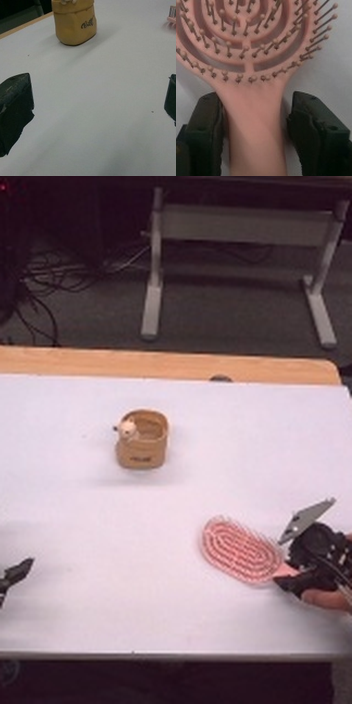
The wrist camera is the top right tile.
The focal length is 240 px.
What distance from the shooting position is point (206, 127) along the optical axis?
0.068 meters

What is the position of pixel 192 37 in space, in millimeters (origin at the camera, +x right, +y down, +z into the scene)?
(-25, -18, 82)

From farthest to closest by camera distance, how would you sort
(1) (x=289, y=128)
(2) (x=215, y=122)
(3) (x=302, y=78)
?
(3) (x=302, y=78) > (1) (x=289, y=128) > (2) (x=215, y=122)

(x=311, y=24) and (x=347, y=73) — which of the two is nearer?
(x=311, y=24)

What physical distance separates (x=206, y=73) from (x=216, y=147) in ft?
0.086

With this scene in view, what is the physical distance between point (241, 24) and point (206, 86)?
3.8 cm

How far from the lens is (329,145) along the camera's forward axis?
0.070 meters

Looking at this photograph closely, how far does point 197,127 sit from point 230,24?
3.9 cm

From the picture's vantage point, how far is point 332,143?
7.0 cm

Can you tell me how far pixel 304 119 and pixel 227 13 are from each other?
46 millimetres

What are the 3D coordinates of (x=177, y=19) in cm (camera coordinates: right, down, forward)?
(-3.1, -2.5, 8.2)

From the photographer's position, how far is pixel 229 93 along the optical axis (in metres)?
0.083

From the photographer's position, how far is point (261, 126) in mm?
83

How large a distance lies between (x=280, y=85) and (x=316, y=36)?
0.88 inches

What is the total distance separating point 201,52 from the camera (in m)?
0.083

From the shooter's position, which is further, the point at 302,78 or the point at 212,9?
the point at 302,78

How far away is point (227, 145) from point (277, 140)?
19 millimetres

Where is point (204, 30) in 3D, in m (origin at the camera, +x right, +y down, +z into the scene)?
(-0.021, -0.021, 0.084)

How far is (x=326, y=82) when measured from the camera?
11.7 cm

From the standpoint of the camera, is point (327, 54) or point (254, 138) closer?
point (254, 138)

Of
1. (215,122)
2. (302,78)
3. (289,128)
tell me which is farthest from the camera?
(302,78)

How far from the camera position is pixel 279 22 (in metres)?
0.087

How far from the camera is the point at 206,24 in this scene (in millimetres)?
84
